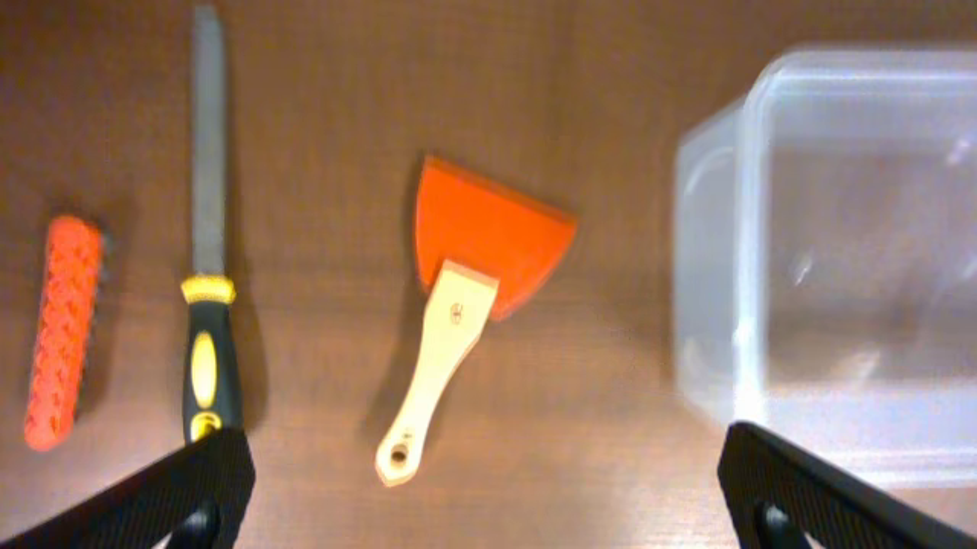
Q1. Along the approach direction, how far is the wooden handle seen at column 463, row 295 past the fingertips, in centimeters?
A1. 17.9

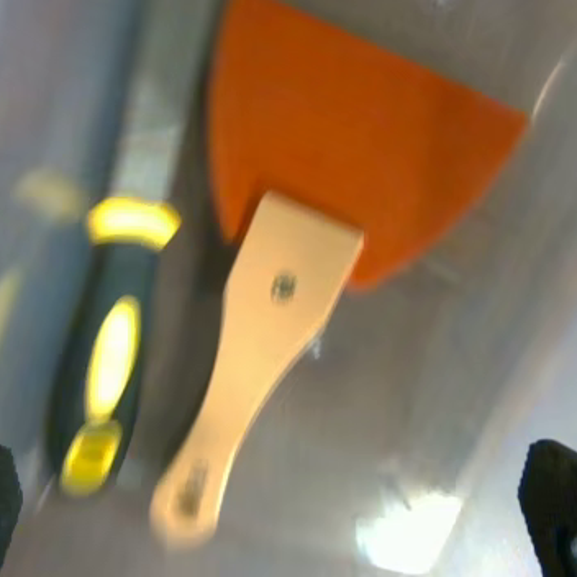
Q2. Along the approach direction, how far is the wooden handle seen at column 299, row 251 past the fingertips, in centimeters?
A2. 8.0

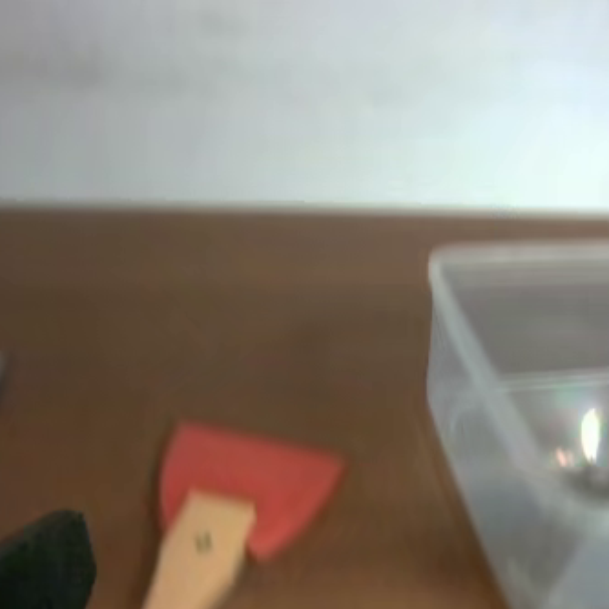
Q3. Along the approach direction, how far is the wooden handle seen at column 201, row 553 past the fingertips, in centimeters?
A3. 12.2

